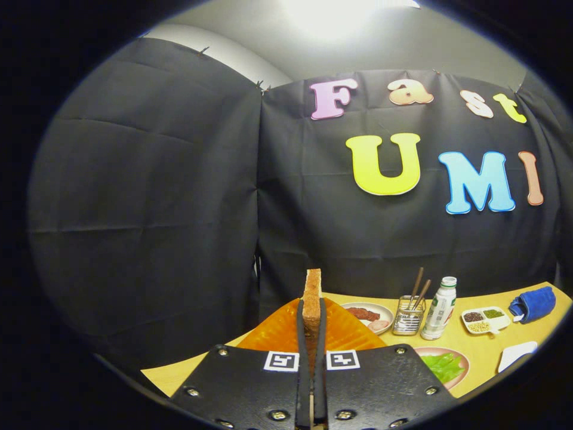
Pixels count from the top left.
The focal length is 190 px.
For the surface at (276, 138) and the surface at (213, 154), whose distance to the camera is larger?
The surface at (276, 138).
Does the bottle fall at a range of less than 50 cm from the camera? (Y/N)
Y.
Is the surface at (395, 209) nearer to the camera than the surface at (171, 295), or the other way round?
The surface at (171, 295).
